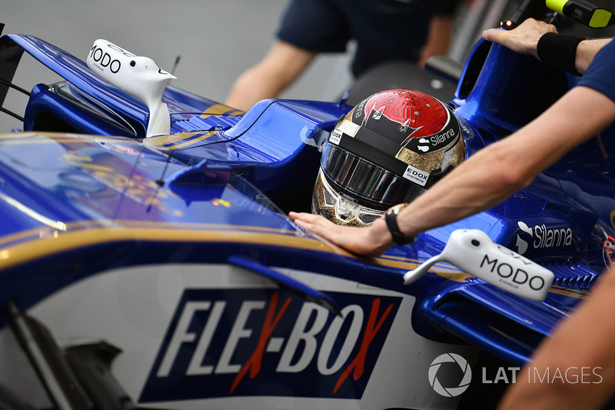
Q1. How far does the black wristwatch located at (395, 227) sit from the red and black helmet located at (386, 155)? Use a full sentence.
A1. The segment joining the red and black helmet located at (386, 155) and the black wristwatch located at (395, 227) has a length of 25.6 cm.

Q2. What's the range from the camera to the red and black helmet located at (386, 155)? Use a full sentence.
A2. In camera coordinates, the red and black helmet located at (386, 155) has a depth of 196.0 cm.

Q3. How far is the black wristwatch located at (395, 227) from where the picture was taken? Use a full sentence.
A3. From the viewpoint of this photo, the black wristwatch located at (395, 227) is 173.7 cm away.

